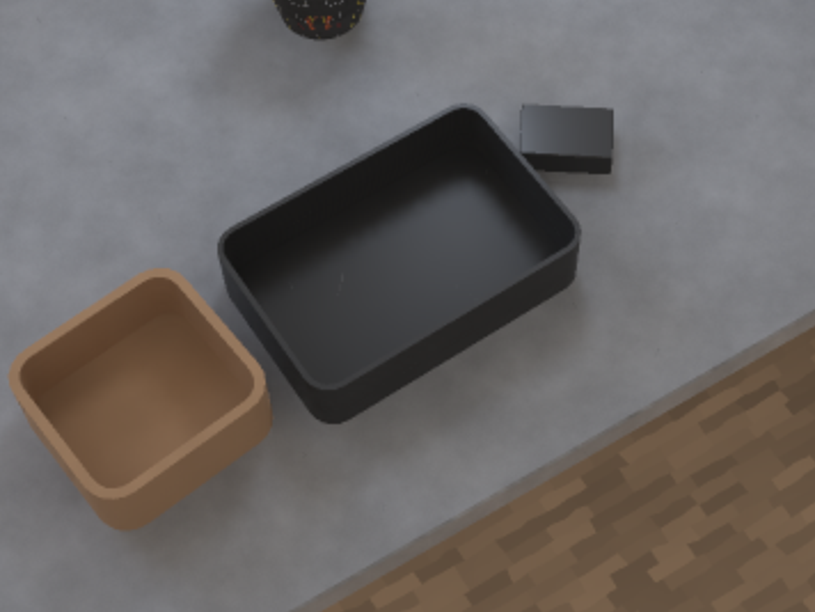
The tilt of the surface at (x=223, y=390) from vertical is 89°.
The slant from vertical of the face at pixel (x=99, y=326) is 1°.
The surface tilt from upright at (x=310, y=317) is 90°.
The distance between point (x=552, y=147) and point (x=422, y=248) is 130 millimeters.
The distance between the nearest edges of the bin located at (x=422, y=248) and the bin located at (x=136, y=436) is 20 millimeters.
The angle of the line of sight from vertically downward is 29°.
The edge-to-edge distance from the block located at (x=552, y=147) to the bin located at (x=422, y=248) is 13 millimeters.
